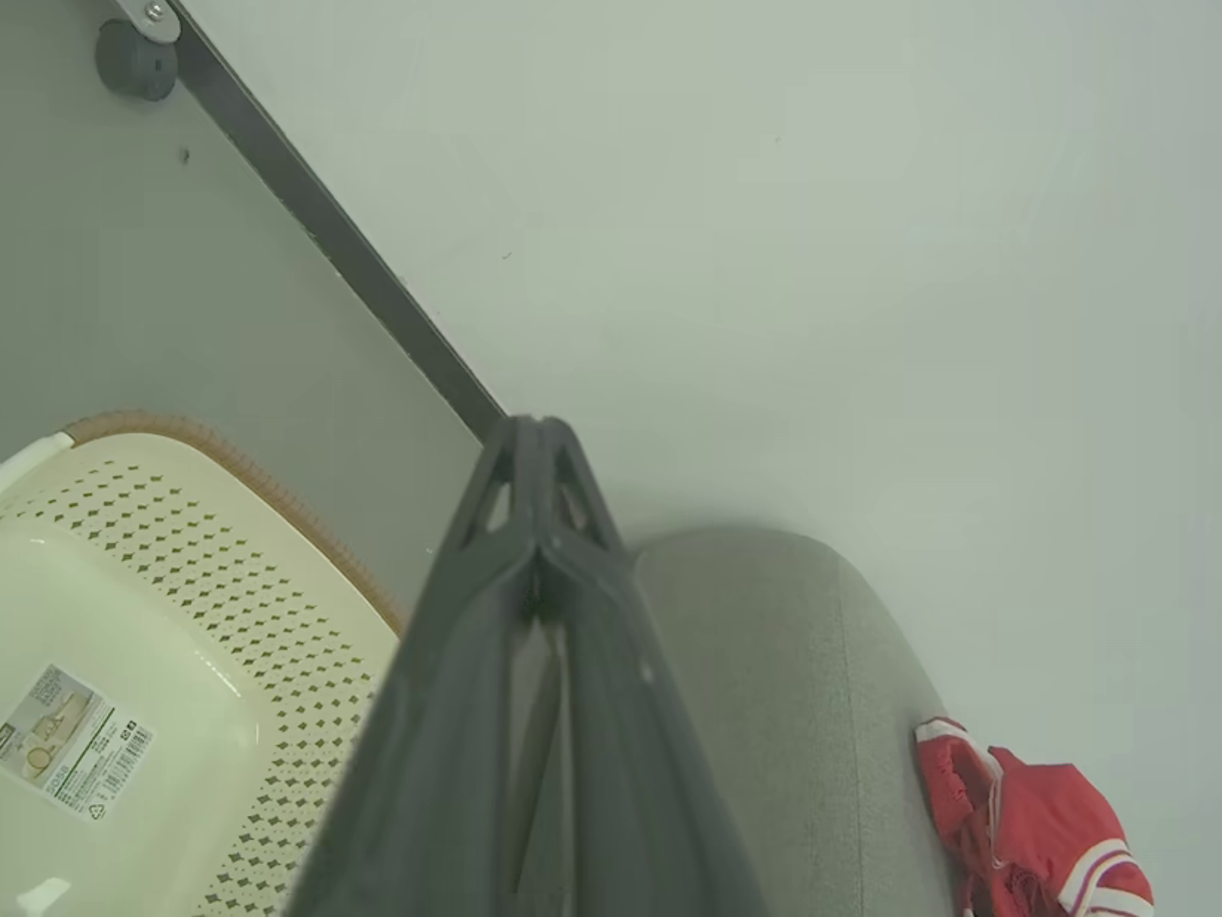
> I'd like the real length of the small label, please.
About 8.1 centimeters
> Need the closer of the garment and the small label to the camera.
The small label
